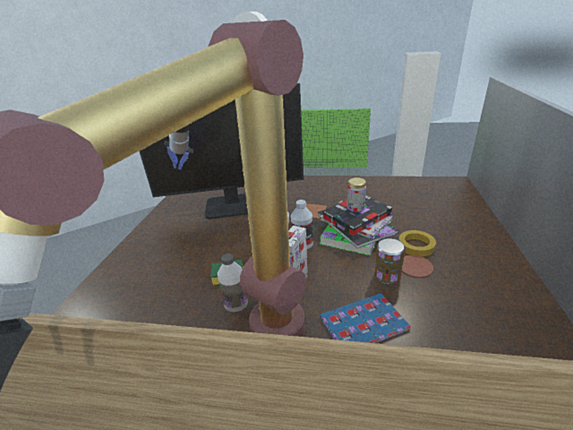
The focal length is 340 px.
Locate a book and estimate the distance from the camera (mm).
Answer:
[365,321], 824 mm

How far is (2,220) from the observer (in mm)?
336

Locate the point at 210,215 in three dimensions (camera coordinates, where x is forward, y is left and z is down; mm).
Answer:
(1315, 297, 2)

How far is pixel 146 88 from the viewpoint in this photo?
1.334 feet

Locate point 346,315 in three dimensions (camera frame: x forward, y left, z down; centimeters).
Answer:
(84.2, -14.9, 25.3)

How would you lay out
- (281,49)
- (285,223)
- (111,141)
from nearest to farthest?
(111,141), (281,49), (285,223)

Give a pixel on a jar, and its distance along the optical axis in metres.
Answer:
(356, 194), 1.079 metres

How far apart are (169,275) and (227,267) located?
0.299 meters

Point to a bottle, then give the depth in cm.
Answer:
[231, 284], 84.0 cm

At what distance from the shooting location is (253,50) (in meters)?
0.472

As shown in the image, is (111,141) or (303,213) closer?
(111,141)

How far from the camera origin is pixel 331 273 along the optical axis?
995mm

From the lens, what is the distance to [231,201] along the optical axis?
4.539 ft

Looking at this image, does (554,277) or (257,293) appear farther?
(554,277)

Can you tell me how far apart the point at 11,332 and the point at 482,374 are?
1.825ft

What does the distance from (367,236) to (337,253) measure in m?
0.110

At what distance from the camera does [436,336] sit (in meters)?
0.785

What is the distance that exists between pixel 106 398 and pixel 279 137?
583 mm

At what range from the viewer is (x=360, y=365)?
47.0 cm

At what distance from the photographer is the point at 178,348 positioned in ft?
1.693
